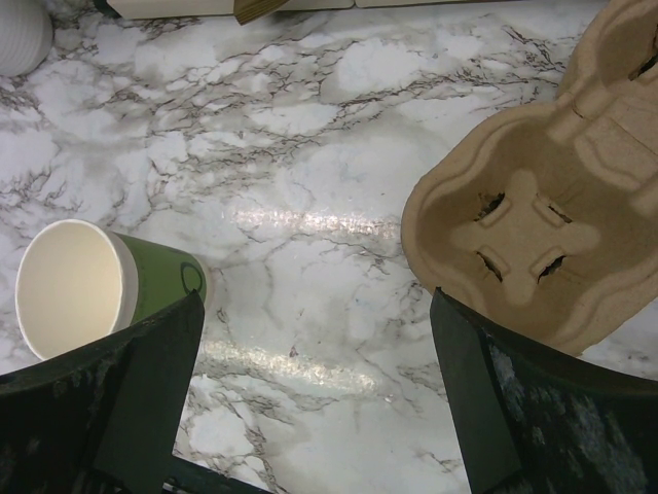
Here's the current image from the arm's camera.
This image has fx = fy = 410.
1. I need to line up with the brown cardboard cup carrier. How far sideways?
My estimate is 116 millimetres to the right.
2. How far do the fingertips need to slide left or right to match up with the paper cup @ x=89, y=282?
Approximately 161 millimetres to the left.
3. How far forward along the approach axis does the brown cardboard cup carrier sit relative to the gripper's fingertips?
Roughly 69 millimetres ahead of the tips.
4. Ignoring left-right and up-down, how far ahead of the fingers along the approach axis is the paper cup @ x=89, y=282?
That'd be 81 millimetres.
